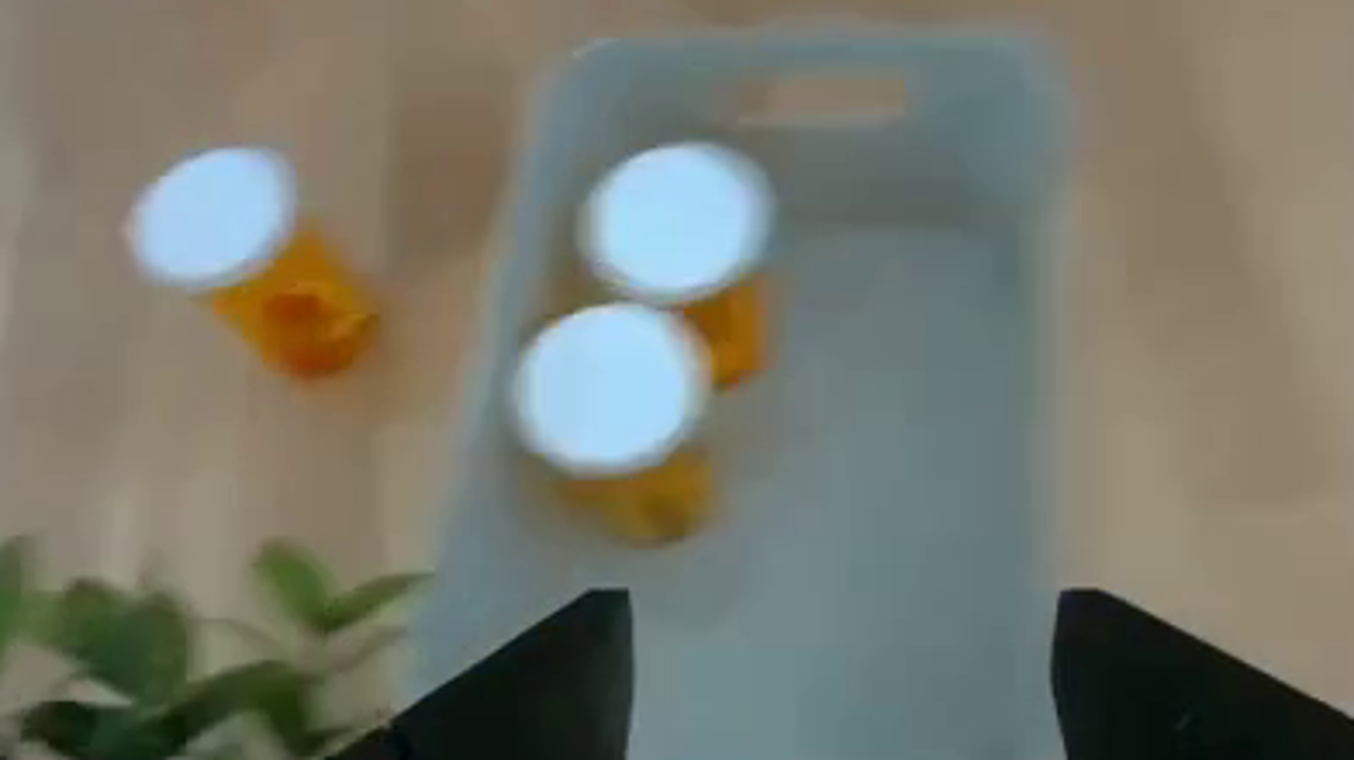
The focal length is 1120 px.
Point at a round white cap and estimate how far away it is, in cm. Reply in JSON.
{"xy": [212, 212], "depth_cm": 31.1}
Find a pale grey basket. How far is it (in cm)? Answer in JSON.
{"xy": [844, 616], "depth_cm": 29.1}
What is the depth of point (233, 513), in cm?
32.6
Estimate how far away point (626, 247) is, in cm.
28.2
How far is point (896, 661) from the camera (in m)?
0.28
